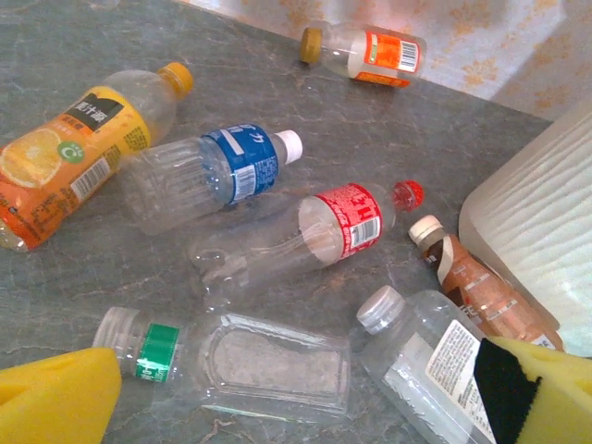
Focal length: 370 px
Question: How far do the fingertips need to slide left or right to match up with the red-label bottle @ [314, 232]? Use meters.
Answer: right by 0.015

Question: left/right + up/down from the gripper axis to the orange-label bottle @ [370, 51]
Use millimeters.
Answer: right by 90, up by 68

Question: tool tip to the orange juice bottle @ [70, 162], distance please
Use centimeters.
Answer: 23.2

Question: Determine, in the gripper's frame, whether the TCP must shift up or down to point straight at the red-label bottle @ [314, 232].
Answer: down

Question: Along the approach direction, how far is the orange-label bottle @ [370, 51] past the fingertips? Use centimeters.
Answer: 42.7

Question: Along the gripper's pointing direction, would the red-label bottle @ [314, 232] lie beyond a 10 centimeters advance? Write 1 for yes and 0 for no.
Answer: 1

